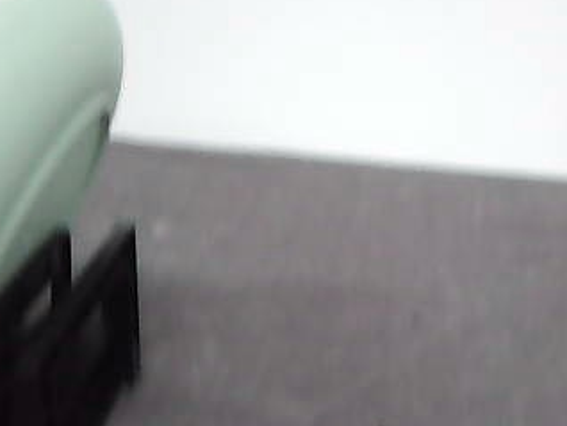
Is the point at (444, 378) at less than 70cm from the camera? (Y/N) Y
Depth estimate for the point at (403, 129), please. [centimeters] 71.6cm.
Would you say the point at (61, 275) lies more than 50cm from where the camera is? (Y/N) N
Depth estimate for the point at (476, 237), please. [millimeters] It's about 581mm away.
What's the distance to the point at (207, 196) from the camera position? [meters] Maybe 0.624m.
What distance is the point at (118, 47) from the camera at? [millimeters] Estimated at 309mm.
